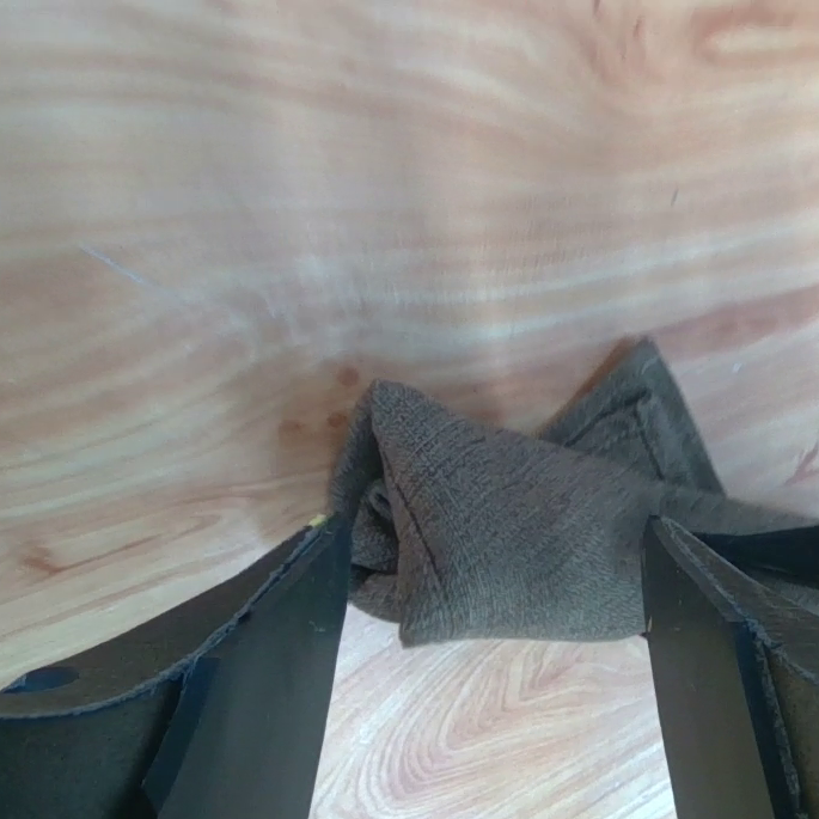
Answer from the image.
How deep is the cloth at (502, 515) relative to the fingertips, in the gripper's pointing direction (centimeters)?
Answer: 3.2 cm.
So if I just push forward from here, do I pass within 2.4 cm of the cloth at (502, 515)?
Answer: Nope.
